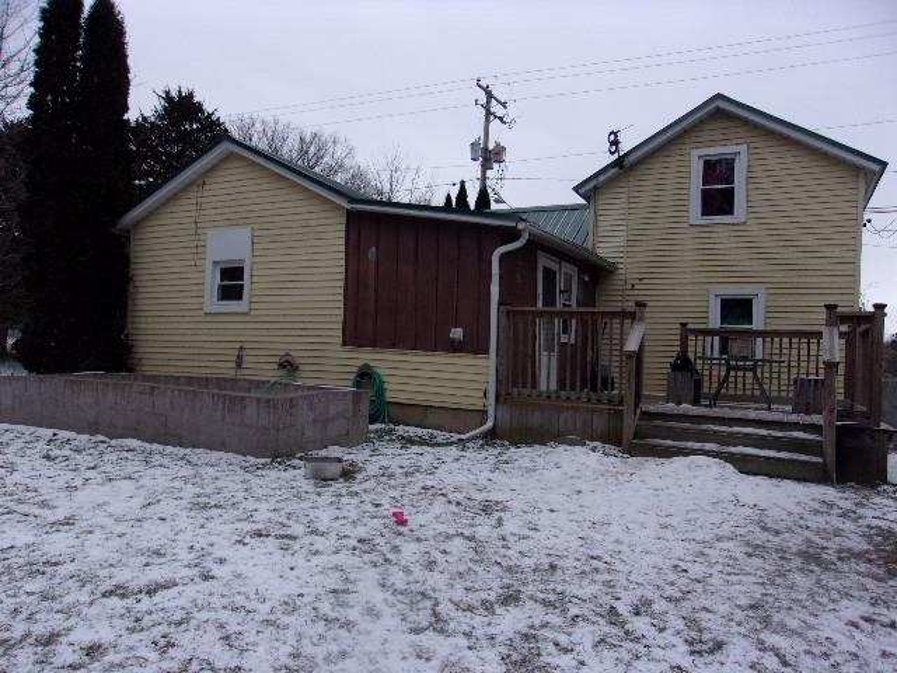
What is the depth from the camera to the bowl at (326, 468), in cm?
628.9
